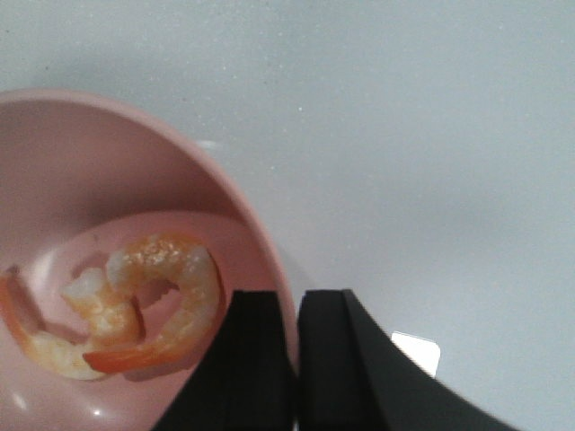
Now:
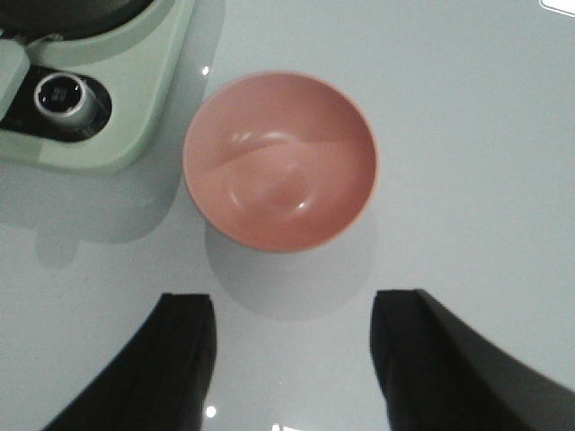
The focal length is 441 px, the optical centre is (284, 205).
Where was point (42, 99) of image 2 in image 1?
out of view
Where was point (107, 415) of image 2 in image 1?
on the gripper
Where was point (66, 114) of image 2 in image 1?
out of view
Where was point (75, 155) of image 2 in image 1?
out of view
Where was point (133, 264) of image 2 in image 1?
out of view
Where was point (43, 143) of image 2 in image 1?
out of view
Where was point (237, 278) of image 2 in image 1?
out of view
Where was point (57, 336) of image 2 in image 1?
out of view
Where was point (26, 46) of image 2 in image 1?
out of view
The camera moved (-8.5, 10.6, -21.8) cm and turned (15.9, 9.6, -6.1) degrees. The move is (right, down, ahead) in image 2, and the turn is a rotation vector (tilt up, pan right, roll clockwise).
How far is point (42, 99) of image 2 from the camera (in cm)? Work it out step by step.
In image 1: out of view, so can't triangulate
Estimated depth: about 27.9 cm
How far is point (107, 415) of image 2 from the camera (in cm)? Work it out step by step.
In image 1: it moves with the camera, so can't triangulate
Estimated depth: about 7.3 cm
